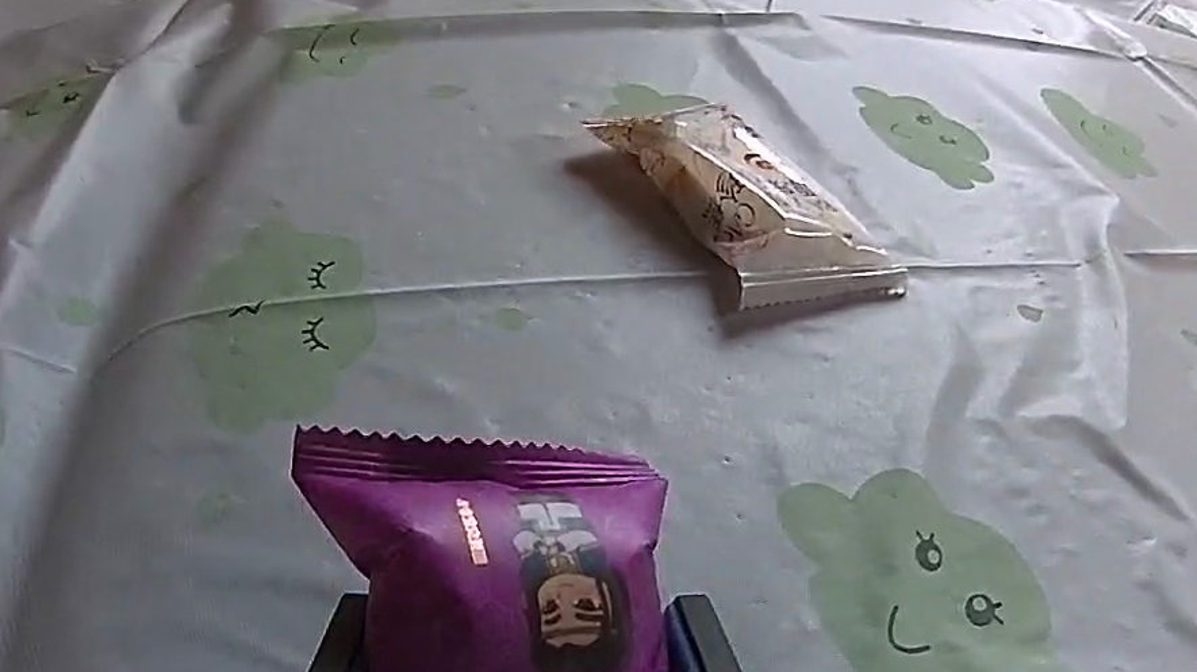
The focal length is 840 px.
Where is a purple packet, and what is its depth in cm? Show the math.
Pixel: (514, 651)
Edge pixels: (363, 652), (663, 632)
Size in the image = √((663 − 363)² + (652 − 632)²) = 301 px
Actual size ≈ 3.7 cm
Depth = focal length × actual size / size in the image = 840 × 3.7 / 301 = 10.3 cm
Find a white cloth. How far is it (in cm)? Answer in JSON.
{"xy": [1138, 358], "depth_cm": 17.5}
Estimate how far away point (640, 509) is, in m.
0.12
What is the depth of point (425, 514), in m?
0.10
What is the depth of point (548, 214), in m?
0.21
